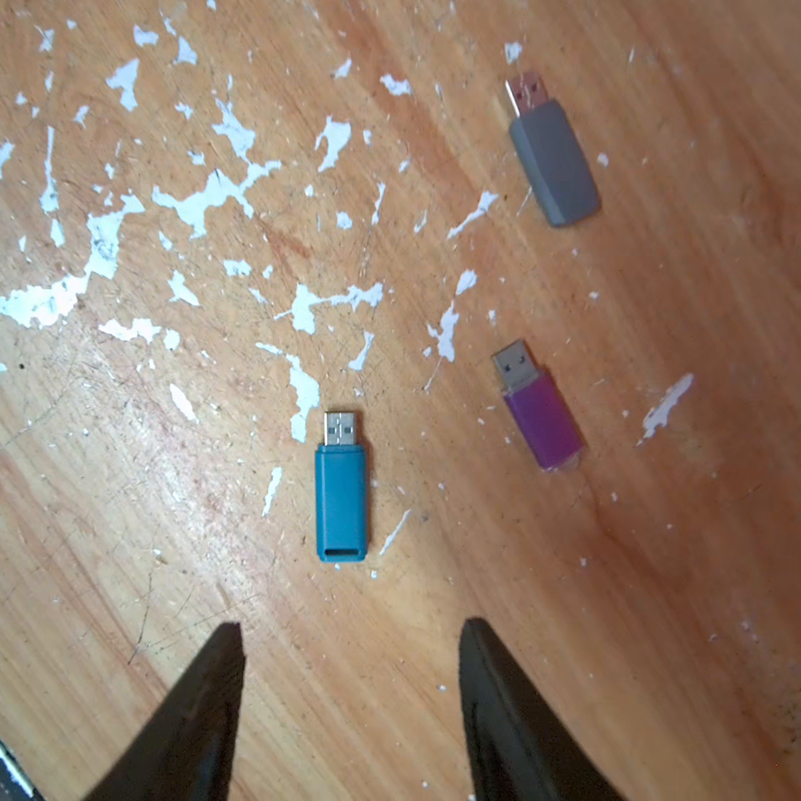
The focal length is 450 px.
The grey plastic usb drive at (551, 163) or the matching teal-blue plastic usb drive at (340, 499): which is farther from the fingertips of the gripper?
the grey plastic usb drive
Compared to the grey plastic usb drive at (551, 163), which way vertically is the purple plastic usb drive at (543, 415) in the image, down or up?
down
Toward the purple plastic usb drive at (543, 415): must the matching teal-blue plastic usb drive at (340, 499) shift left or right in the frame?
right
Does the gripper undershoot the purple plastic usb drive at (543, 415) with its fingertips when it advances 20 cm in its pointing direction? Reply YES or NO.
NO
